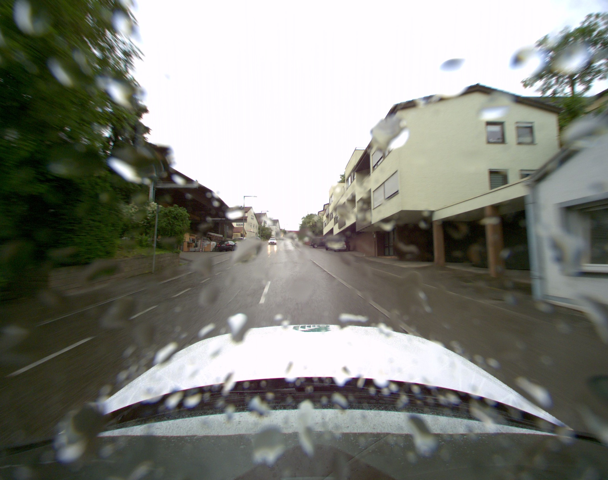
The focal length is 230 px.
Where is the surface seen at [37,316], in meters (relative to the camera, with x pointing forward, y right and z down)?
(6.05, -7.21, 2.04)

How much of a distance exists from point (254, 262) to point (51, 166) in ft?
37.6

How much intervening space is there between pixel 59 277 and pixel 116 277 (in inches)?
82.9

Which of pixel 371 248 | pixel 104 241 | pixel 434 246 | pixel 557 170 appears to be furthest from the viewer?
pixel 371 248

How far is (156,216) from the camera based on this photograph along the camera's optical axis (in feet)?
35.1

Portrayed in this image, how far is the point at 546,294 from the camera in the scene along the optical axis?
4.80m

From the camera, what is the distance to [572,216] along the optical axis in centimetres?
446

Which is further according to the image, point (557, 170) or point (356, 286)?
point (356, 286)

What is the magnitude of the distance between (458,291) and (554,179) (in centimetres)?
335

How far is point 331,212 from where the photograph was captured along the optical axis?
3600 cm

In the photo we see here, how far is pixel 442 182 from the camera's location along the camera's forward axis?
11878 mm

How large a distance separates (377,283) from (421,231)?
34.0 ft

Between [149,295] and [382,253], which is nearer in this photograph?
[149,295]

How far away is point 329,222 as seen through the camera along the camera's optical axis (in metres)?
42.5

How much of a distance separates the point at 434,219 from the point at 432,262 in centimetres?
280

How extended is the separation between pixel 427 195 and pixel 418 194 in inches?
19.1

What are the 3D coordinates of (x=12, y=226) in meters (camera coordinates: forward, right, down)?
(5.01, -6.51, -0.27)

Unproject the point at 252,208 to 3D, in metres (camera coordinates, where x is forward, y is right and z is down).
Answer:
(76.53, -18.74, -9.92)

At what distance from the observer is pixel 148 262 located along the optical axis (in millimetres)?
10454

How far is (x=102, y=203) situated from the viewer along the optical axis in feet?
23.6

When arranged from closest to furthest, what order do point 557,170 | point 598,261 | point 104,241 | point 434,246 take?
point 598,261 < point 557,170 < point 104,241 < point 434,246

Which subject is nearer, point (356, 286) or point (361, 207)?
point (356, 286)

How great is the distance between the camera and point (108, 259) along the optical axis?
7.88m
